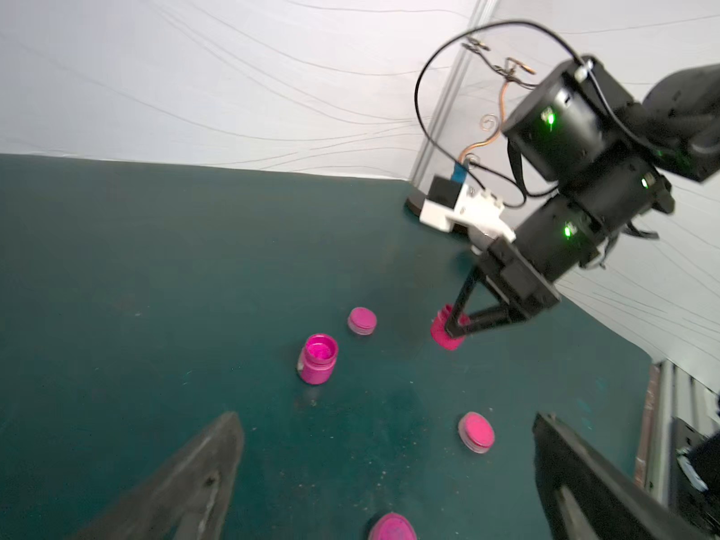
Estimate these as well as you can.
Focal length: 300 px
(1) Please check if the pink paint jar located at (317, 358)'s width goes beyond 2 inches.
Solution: no
